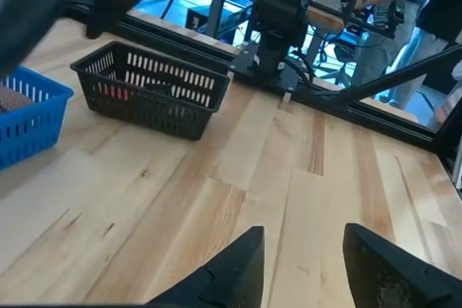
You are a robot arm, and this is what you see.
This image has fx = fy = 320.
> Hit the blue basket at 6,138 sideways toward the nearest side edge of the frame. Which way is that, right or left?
Left.
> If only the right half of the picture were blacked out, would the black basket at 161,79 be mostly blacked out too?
No.
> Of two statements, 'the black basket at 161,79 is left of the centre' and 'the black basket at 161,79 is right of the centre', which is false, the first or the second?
The second.
